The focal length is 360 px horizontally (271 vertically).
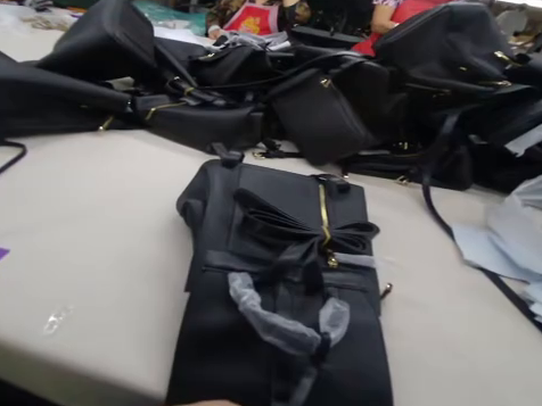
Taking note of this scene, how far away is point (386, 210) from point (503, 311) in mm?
225

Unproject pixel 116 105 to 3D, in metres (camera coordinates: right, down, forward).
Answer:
(-0.308, -0.255, 0.665)

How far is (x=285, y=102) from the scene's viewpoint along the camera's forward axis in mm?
720

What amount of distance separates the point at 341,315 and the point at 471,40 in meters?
0.67

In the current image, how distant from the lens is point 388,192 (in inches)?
27.02

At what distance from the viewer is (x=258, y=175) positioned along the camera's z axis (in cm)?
52.5

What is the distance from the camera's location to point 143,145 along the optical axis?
2.154ft

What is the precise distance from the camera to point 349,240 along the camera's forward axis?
0.47m

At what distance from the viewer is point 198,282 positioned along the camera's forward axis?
399 millimetres

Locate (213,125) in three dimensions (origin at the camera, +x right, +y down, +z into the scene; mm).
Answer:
(-111, -198, 663)

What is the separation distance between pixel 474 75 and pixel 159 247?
0.68 metres

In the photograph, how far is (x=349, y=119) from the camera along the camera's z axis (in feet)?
2.08

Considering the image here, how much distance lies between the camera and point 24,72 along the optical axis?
54.5 cm

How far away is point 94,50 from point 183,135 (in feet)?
0.97

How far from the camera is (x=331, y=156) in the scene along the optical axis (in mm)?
651

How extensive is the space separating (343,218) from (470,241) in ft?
0.77

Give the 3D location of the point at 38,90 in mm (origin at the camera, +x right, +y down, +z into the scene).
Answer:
(-404, -255, 567)
